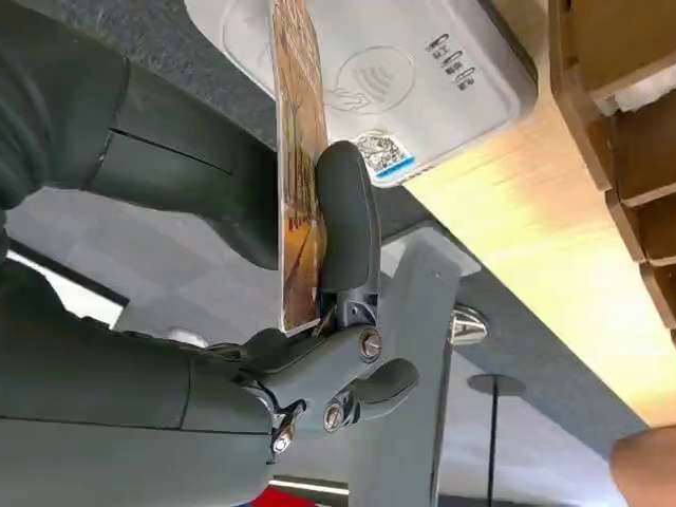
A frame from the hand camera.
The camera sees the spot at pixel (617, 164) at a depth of 0.139 meters.
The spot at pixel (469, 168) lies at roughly 0.240 meters from the camera.
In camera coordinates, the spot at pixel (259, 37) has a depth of 0.179 meters.
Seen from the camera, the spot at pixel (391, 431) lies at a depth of 1.184 meters.
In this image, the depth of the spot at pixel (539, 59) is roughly 0.177 meters.
